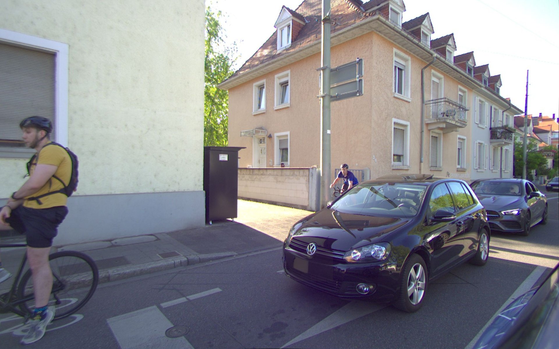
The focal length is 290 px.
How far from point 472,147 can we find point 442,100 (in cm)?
564

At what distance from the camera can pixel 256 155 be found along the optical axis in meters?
18.6

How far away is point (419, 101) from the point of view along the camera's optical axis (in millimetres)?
14863

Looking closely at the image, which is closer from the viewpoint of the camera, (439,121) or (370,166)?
(370,166)

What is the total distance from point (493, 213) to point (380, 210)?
13.3 feet

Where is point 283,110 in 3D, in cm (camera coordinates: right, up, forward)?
(43, 328, 1636)

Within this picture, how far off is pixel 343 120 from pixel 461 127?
10548 mm

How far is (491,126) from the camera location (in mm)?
23241

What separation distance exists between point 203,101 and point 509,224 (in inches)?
318

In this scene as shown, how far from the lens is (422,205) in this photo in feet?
12.4

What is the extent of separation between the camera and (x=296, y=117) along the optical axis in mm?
15546

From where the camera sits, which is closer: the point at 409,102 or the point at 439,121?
the point at 409,102

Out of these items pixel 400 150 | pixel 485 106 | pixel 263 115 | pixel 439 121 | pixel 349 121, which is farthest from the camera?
pixel 485 106

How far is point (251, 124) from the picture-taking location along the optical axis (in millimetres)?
18764

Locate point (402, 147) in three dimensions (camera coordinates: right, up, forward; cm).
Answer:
(622, 110, 1418)

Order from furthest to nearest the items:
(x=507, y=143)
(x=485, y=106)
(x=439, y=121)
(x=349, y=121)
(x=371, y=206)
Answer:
(x=507, y=143), (x=485, y=106), (x=439, y=121), (x=349, y=121), (x=371, y=206)

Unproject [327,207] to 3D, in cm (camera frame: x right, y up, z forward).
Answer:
(81, -55, 451)

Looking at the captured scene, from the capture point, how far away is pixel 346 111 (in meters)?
13.1

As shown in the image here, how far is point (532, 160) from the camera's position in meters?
31.8

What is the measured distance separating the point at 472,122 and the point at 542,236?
1566cm

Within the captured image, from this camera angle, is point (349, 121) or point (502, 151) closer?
point (349, 121)

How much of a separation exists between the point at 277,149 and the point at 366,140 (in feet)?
19.4

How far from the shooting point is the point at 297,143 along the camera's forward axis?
15.5 metres
